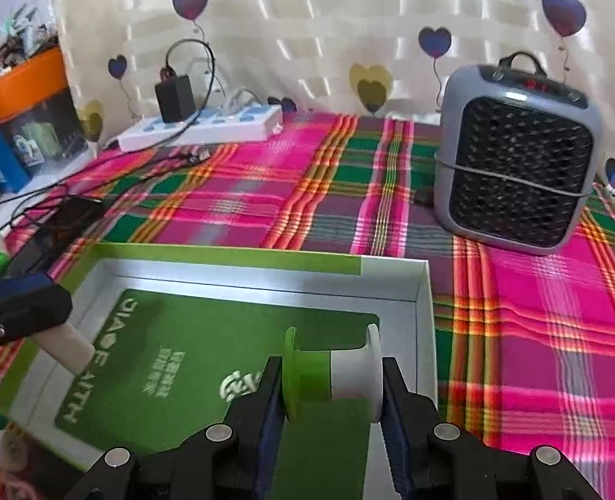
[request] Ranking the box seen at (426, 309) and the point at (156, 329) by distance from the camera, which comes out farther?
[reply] The point at (156, 329)
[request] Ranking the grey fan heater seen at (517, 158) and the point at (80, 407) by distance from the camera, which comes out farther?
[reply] The grey fan heater seen at (517, 158)
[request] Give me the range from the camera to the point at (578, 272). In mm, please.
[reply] About 209 millimeters
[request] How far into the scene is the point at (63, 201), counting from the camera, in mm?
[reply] About 349 millimeters
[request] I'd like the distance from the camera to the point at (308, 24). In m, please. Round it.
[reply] About 0.39 meters
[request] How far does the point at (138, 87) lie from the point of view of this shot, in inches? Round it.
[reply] About 20 inches
